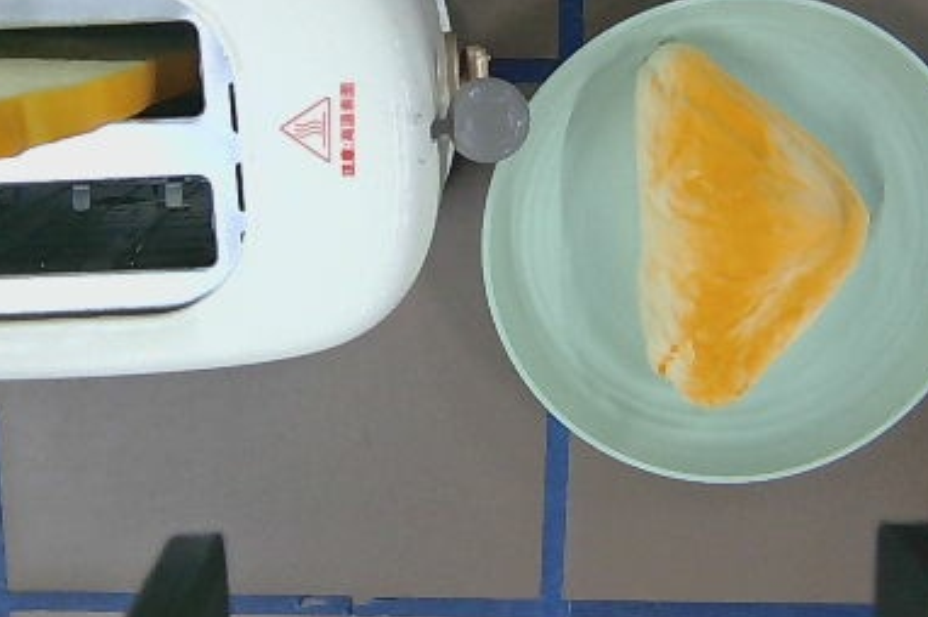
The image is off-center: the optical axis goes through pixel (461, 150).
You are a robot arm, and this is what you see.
Express the location of the toaster relative to the camera as a 3D vector in cm, with the axes being x right, y down, z forward. -> (-5.6, 1.9, 29.9)
How many cm is the small grey knob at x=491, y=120 from the camera along each axis? The axes are x right, y down, z forward; give signed x, y, z. -> (0.8, -0.8, 31.3)
